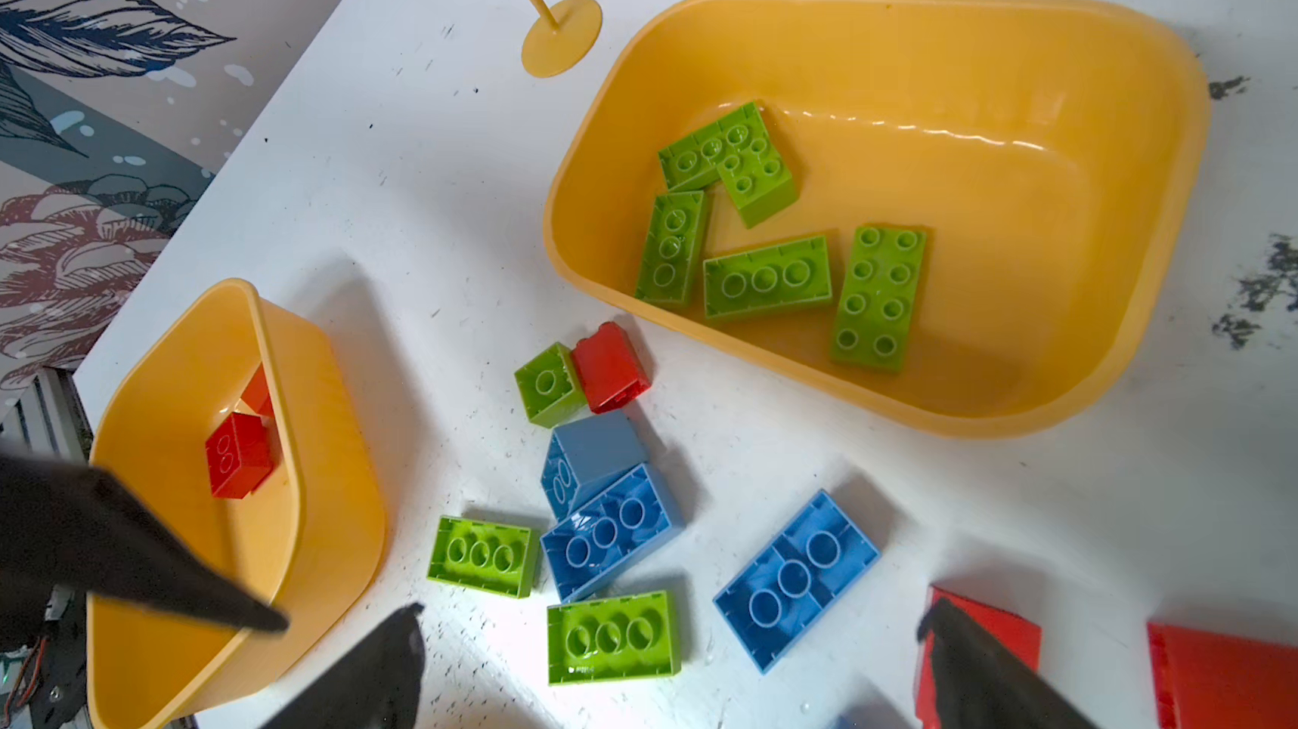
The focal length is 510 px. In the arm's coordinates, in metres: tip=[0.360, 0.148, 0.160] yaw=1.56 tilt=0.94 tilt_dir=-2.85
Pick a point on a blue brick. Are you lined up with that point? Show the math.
Blue brick: at (819, 555)
Where the gripper would land, going straight down: (793, 604)
Error right in the image ≈ 0.012 m
Error up in the image ≈ 0.016 m
Image right, in the arm's axes = (cos(yaw), sin(yaw)) = (cos(1.56), sin(1.56)) = (0.011, 1.000)
Image up, in the arm's axes = (-sin(yaw), cos(yaw)) = (-1.000, 0.011)
Move = error right × image right + error up × image up = 0.012 × (0.011, 1.000) + 0.016 × (-1.000, 0.011) = (-0.016, 0.012) m
Target = tip + move = (0.360, 0.148) + (-0.016, 0.012) = (0.344, 0.160) m
Length of the move = √((-0.016)² + 0.012²) = 0.02000 m
Lined up (within 0.02 m)? 0.02000 ≥ 0.02, so no
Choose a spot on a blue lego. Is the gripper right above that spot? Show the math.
Blue lego: at (597, 449)
Where the gripper would land, going straight down: (793, 604)
Error right in the image ≈ -0.087 m
Error up in the image ≈ 0.064 m
Image right, in the arm's axes = (cos(yaw), sin(yaw)) = (cos(1.56), sin(1.56)) = (0.011, 1.000)
Image up, in the arm's axes = (-sin(yaw), cos(yaw)) = (-1.000, 0.011)
Move = error right × image right + error up × image up = -0.087 × (0.011, 1.000) + 0.064 × (-1.000, 0.011) = (-0.065, -0.086) m
Target = tip + move = (0.360, 0.148) + (-0.065, -0.086) = (0.295, 0.062) m
Length of the move = √((-0.065)² + (-0.086)²) = 0.108 m
Lined up (within 0.02 m)? 0.108 ≥ 0.02, so no
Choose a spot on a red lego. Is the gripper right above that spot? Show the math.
Red lego: at (1252, 700)
Where the gripper would land, going straight down: (793, 604)
Error right in the image ≈ 0.134 m
Error up in the image ≈ -0.025 m
Image right, in the arm's axes = (cos(yaw), sin(yaw)) = (cos(1.56), sin(1.56)) = (0.011, 1.000)
Image up, in the arm's axes = (-sin(yaw), cos(yaw)) = (-1.000, 0.011)
Move = error right × image right + error up × image up = 0.134 × (0.011, 1.000) + (-0.025) × (-1.000, 0.011) = (0.026, 0.134) m
Target = tip + move = (0.360, 0.148) + (0.026, 0.134) = (0.386, 0.282) m
Length of the move = √(0.026² + 0.134²) = 0.136 m
Lined up (within 0.02 m)? 0.136 ≥ 0.02, so no
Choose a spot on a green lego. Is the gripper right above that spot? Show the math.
Green lego: at (612, 637)
Where the gripper would land, going straight down: (793, 604)
Error right in the image ≈ -0.088 m
Error up in the image ≈ -0.014 m
Image right, in the arm's axes = (cos(yaw), sin(yaw)) = (cos(1.56), sin(1.56)) = (0.011, 1.000)
Image up, in the arm's axes = (-sin(yaw), cos(yaw)) = (-1.000, 0.011)
Move = error right × image right + error up × image up = -0.088 × (0.011, 1.000) + (-0.014) × (-1.000, 0.011) = (0.013, -0.088) m
Target = tip + move = (0.360, 0.148) + (0.013, -0.088) = (0.373, 0.060) m
Length of the move = √(0.013² + (-0.088)²) = 0.089 m
Lined up (within 0.02 m)? 0.089 ≥ 0.02, so no
